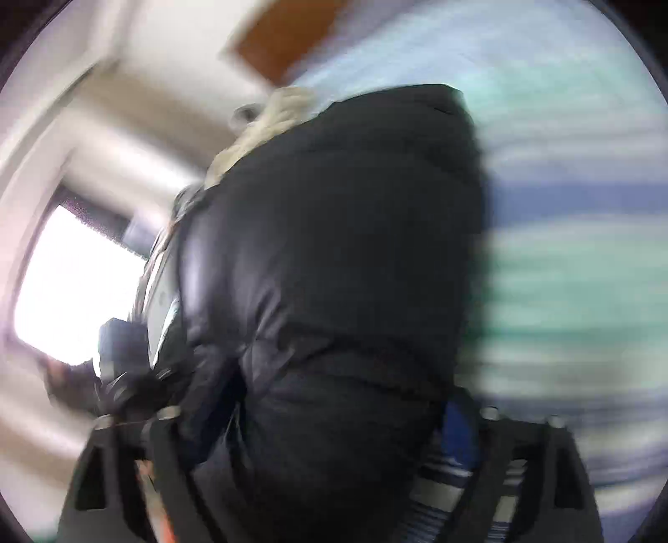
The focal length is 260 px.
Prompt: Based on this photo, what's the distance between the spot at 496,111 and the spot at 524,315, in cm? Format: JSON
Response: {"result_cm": 20.3}

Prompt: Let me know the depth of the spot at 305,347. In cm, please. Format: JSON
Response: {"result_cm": 9.7}

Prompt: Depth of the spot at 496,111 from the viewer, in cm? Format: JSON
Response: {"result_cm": 16.2}

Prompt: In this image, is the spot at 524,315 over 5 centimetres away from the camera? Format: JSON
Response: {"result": true}

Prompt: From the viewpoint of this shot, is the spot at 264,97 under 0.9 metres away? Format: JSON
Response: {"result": false}

